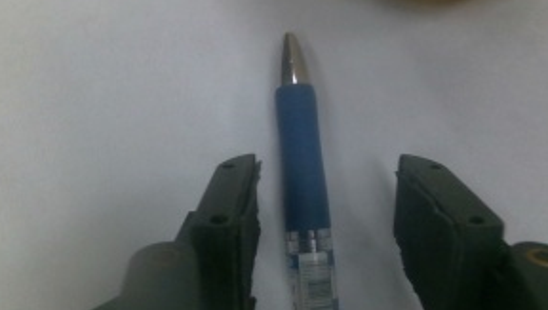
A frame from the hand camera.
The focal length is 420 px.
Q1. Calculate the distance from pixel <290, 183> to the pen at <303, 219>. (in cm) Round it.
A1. Approx. 1 centimeter.

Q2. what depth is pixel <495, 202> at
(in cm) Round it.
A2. Approx. 11 centimeters.

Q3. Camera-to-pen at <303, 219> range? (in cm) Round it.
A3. Approx. 10 centimeters.

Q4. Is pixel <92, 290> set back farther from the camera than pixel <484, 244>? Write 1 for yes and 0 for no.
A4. 1

